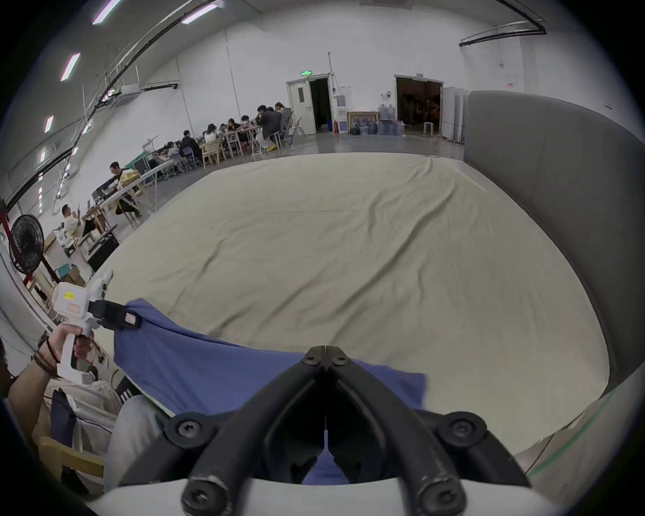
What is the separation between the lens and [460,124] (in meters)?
4.029

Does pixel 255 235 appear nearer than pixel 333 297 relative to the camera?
No

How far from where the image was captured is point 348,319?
31.1 cm

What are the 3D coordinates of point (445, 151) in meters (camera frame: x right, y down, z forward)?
(2.856, -2.495, 3.583)

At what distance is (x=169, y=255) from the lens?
0.528m

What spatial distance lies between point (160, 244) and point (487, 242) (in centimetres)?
109.1

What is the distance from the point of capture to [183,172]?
511.3 centimetres

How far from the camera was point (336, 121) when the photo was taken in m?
5.459

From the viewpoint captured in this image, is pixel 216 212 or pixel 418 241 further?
pixel 216 212

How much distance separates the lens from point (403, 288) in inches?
13.51

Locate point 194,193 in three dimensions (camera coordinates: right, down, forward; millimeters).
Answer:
(-782, -394, 1001)

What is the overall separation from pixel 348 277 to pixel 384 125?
20.675 feet

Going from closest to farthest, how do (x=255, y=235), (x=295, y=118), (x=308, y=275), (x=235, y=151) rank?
(x=308, y=275) < (x=255, y=235) < (x=235, y=151) < (x=295, y=118)

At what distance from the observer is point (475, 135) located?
77.6 centimetres

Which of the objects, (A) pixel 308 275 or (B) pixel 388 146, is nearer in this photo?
(A) pixel 308 275

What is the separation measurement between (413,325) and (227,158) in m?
6.136

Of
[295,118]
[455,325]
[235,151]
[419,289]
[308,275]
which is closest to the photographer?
[455,325]

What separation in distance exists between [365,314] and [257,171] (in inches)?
43.12

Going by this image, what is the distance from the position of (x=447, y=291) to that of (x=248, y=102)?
314.71 inches

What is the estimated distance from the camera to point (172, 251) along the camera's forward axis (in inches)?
21.30

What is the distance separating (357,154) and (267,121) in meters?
3.995

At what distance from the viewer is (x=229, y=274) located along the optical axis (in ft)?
1.395

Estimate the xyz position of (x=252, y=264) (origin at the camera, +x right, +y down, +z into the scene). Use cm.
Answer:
(-16.2, 1.4, 44.2)
